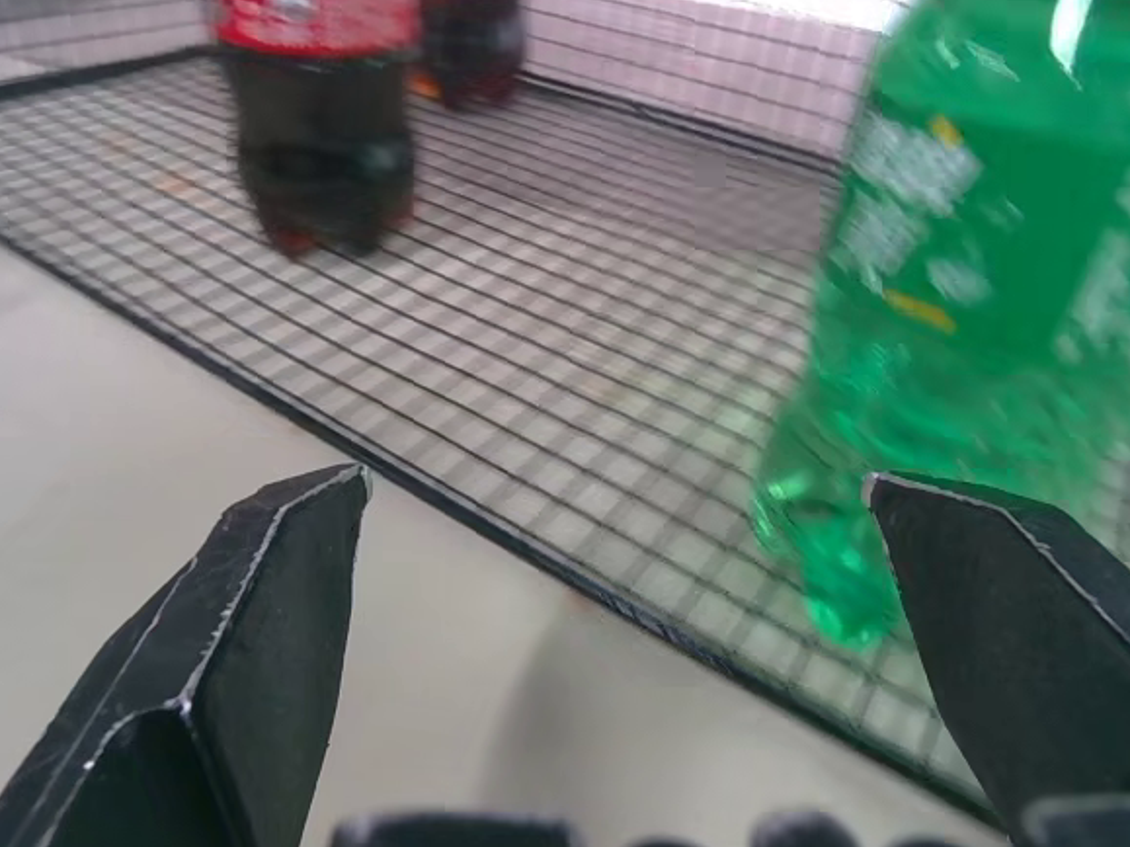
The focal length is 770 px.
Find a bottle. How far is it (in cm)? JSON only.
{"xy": [317, 16], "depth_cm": 21.3}
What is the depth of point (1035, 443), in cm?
12.1
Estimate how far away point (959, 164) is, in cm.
10.7
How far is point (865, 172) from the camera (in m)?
0.121
